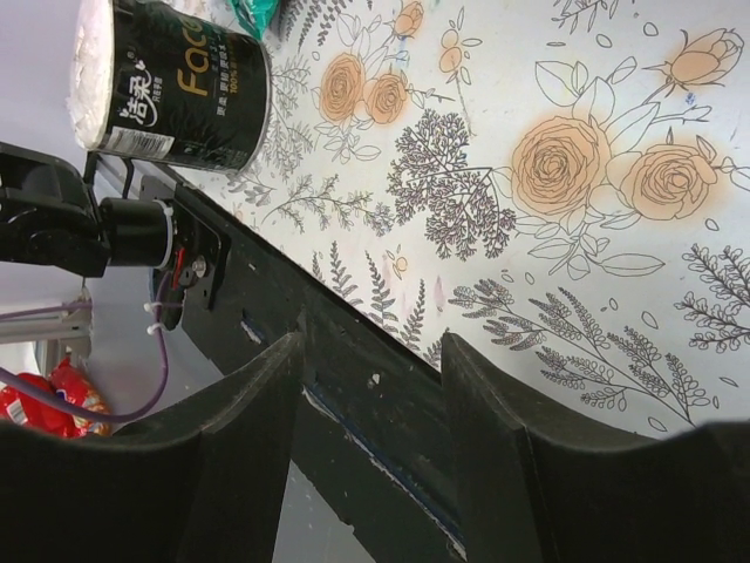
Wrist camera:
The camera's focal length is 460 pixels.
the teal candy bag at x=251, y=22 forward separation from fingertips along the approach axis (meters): 0.25
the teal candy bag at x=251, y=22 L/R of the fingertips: left
